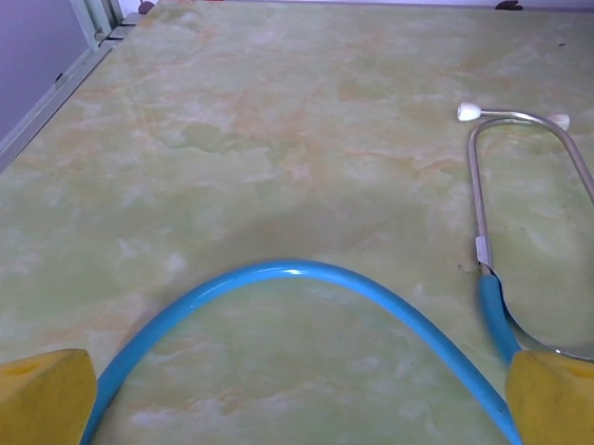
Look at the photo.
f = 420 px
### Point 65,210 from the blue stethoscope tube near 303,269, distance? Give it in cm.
14.2 cm

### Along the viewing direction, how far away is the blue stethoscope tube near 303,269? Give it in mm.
192 mm

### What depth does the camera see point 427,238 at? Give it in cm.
20.9 cm

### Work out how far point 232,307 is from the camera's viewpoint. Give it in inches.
7.4 in

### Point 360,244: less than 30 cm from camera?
yep

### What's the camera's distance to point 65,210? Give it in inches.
9.1 in

